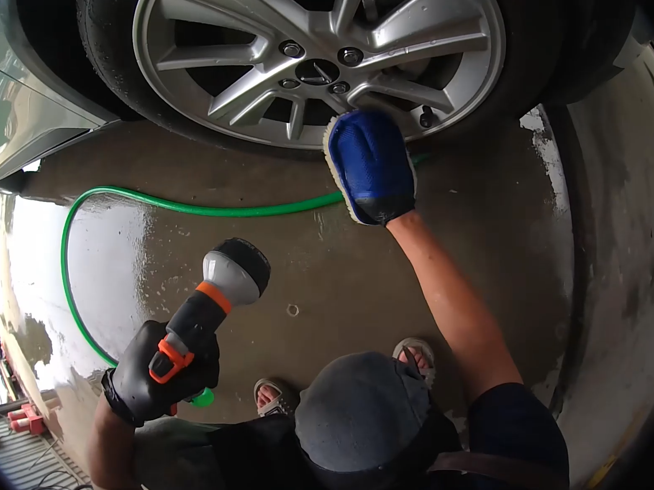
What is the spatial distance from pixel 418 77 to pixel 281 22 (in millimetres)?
231

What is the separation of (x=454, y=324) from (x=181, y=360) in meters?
0.38

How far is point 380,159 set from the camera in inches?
14.73

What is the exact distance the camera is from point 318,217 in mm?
573

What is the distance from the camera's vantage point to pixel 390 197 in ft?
1.31

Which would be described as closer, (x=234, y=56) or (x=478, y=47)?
(x=478, y=47)

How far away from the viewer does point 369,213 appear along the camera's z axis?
41.9 centimetres

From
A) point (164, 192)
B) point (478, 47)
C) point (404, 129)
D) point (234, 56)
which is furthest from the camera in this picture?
point (164, 192)

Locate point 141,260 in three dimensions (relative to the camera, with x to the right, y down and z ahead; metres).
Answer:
(-0.550, 0.057, 0.621)

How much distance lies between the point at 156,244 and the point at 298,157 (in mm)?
474

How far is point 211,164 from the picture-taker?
0.60 metres

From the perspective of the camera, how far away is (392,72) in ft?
0.97

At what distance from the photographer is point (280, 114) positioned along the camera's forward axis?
420 mm

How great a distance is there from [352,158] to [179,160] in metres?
0.51

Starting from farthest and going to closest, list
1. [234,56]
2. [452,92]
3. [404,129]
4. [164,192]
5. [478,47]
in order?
[164,192] > [404,129] > [452,92] > [234,56] > [478,47]

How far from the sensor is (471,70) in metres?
0.24

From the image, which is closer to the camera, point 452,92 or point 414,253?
point 452,92

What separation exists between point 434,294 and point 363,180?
8.64 inches

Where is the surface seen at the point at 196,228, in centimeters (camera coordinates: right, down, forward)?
(-33.7, -4.0, 60.7)

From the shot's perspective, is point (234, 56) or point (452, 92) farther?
point (452, 92)

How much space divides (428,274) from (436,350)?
10.85 inches

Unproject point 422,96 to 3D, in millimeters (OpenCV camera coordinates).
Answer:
(145, -215, 314)

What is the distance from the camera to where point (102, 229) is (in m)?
0.65
